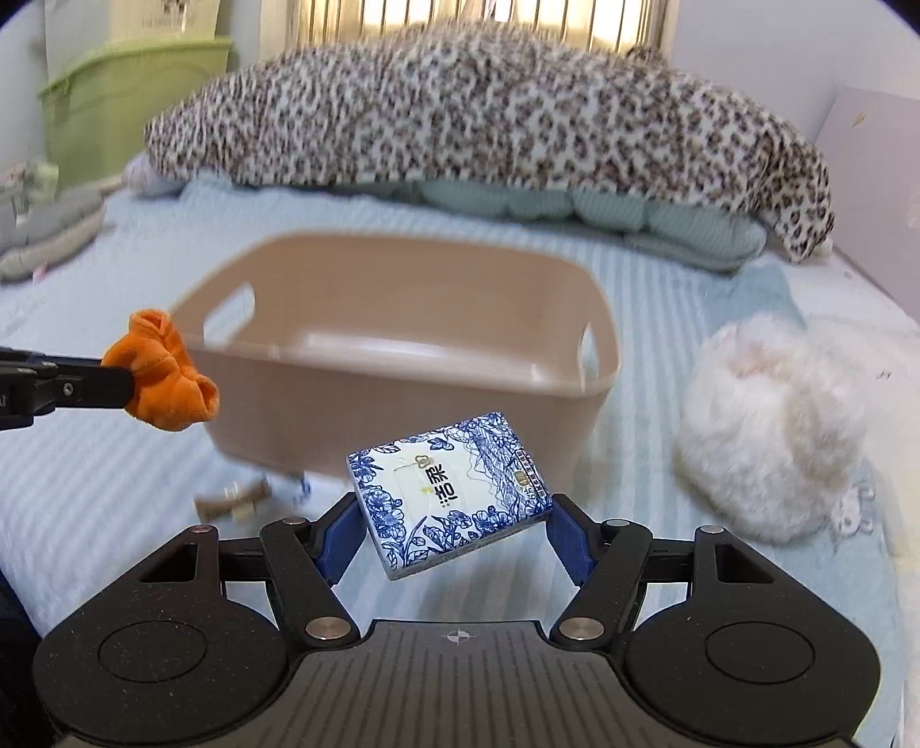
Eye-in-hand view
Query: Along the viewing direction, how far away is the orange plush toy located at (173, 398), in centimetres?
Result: Looks like 15.7 cm.
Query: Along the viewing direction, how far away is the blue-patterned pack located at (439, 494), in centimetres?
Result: Looks like 12.8 cm.
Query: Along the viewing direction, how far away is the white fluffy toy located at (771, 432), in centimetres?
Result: Looks like 24.6 cm.
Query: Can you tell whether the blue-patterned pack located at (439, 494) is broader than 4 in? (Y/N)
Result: N
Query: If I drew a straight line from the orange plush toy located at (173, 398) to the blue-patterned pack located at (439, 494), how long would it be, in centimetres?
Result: It comes to 12.4 cm.
